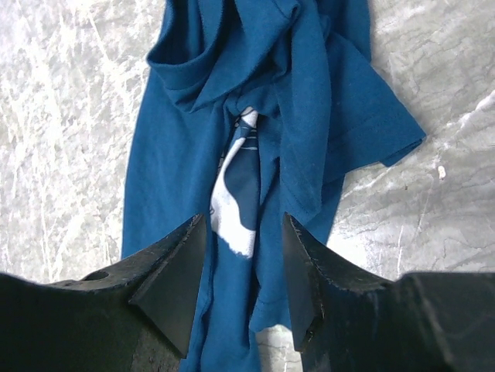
[request] L/R offset to the blue cloth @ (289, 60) from the tips?
[reply] It's 2.7 cm right.
[request] How far must you still advance to be level with the blue cloth?
[reply] 9.8 cm more.
